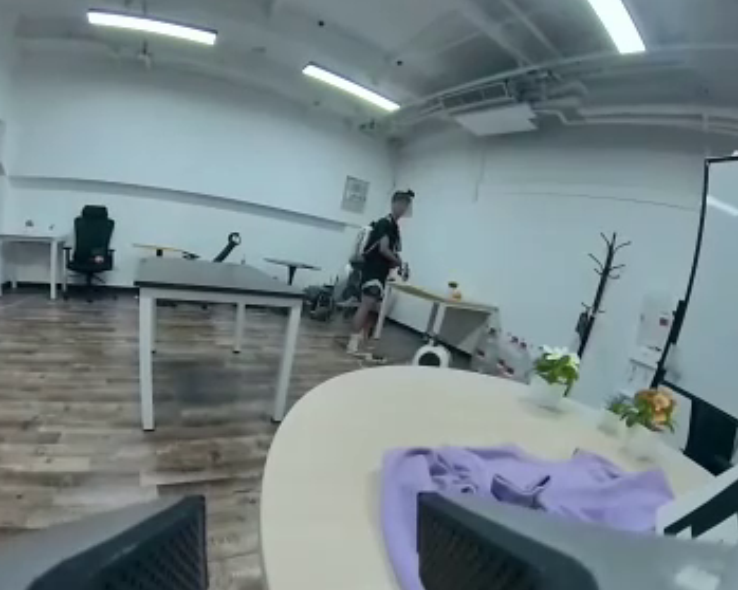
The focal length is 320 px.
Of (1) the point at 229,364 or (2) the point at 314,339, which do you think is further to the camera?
(2) the point at 314,339

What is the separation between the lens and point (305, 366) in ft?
8.467

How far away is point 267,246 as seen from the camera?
4593 mm

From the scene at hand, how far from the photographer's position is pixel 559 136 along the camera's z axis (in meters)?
3.319

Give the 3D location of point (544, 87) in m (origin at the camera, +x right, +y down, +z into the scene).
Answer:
(1.780, -2.075, 2.848)

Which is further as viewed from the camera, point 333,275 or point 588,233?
point 333,275

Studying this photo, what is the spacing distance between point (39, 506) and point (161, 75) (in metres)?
4.721

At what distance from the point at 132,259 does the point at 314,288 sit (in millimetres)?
2653

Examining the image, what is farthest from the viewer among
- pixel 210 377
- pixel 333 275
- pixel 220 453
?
pixel 333 275

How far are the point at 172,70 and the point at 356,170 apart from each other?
3029 mm

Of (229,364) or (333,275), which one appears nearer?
(229,364)

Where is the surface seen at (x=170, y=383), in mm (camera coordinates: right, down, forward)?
(-1248, 543, 1713)

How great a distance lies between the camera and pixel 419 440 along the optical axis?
0.443 meters

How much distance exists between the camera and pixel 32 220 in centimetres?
269.0

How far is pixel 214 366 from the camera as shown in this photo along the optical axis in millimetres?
2123

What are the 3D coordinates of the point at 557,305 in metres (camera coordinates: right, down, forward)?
(1.929, 0.067, 3.137)

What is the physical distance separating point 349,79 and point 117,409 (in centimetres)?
359.8

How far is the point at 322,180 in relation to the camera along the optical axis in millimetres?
4830

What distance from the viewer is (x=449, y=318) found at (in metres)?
4.296

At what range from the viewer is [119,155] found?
10.414 ft

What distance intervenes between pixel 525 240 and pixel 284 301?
3.056 meters

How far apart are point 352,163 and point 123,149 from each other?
330.7cm

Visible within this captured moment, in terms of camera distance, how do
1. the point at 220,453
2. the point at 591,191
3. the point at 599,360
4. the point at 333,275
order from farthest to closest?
the point at 333,275 > the point at 591,191 > the point at 599,360 > the point at 220,453
